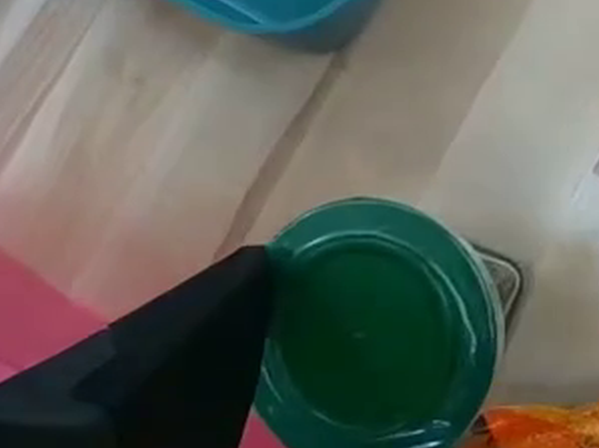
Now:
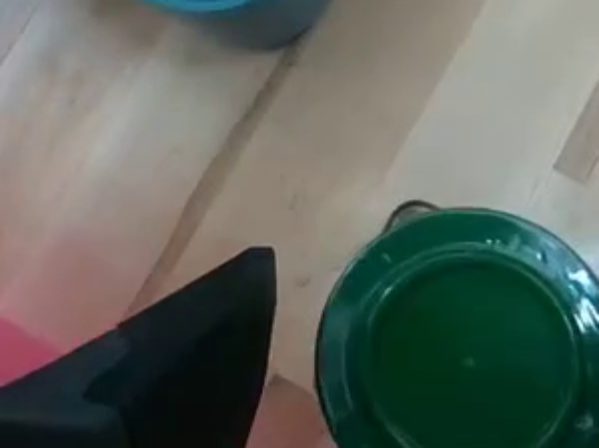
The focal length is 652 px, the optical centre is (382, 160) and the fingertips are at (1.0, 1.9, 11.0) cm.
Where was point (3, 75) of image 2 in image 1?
[70, 73]
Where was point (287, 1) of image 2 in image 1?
[341, 17]
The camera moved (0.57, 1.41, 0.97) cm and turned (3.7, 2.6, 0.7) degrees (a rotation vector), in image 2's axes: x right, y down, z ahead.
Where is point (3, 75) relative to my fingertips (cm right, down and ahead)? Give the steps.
In image 1: (70, 73)
Lens distortion: small
Without the rotation = (70, 73) rotated by (-3.7, -2.6, -0.7) degrees = (34, 118)
Parallax in y = 118 - 75 = 43 px
Pixels from centre = 118 - 160 = -42 px
Depth = (focal length * move down - pixels from centre * move ahead) / parallax = (652 * 1.41 - (-42) * 0.97) / 43 = (919.32 - (-40.74)) / 43 = 960.06 / 43 = 22.3 cm
Right of the camera ~ -13.1 cm
Down from the camera ~ -3.0 cm
From the fingertips = (right, down, depth) - fingertips = (-13.1, -3.0, 22.3) - (1.0, 1.9, 11.0) = (-14.1, -4.9, 11.3) cm
Would the fingertips close on that exact spot? no
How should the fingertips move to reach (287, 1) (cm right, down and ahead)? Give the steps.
In image 1: (341, 17)
Lens distortion: small
Without the rotation = (341, 17) rotated by (-3.7, -2.6, -0.7) degrees = (310, 61)
Parallax in y = 61 - 1 = 60 px
Pixels from centre = 61 - 160 = -99 px
Depth = (focal length * move down - pixels from centre * move ahead) / parallax = (652 * 1.41 - (-99) * 0.97) / 60 = (919.32 - (-96.03)) / 60 = 1015.35 / 60 = 16.9 cm
Right of the camera = (x - centre x) * depth / focal length = (287 - 382) * 16.9 / 652 = -2.5 cm
Down from the camera = (y - centre y) * depth / focal length = (1 - 160) * 16.9 / 652 = -4.1 cm
From the fingertips = (right, down, depth) - fingertips = (-2.5, -4.1, 16.9) - (1.0, 1.9, 11.0) = (-3.5, -6.0, 5.9) cm
Would the fingertips close on that exact spot? no
